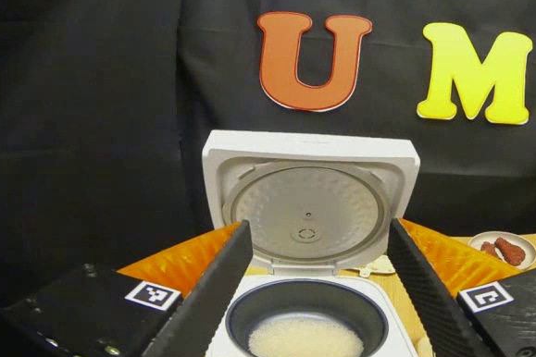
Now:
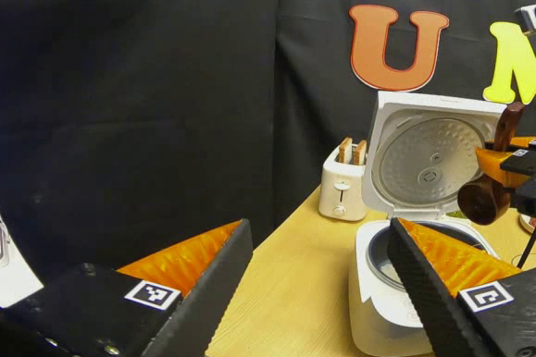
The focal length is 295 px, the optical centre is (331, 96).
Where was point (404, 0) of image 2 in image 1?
[320, 4]
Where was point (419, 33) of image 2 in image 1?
[337, 41]
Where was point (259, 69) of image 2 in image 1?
[162, 90]
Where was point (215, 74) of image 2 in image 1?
[111, 98]
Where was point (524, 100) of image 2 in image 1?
[468, 114]
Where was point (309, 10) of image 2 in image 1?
[214, 21]
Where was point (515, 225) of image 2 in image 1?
hidden
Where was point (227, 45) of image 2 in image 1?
[123, 66]
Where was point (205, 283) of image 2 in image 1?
on the gripper
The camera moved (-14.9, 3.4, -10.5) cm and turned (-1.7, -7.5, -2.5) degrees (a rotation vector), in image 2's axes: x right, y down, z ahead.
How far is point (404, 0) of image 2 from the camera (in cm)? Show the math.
Same point in image 1: (320, 4)
Lens distortion: too large to triangulate
Depth by eye ≈ 86.3 cm
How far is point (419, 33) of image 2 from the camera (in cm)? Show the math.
Same point in image 1: (337, 41)
Lens distortion: too large to triangulate
Depth by eye ≈ 86.3 cm
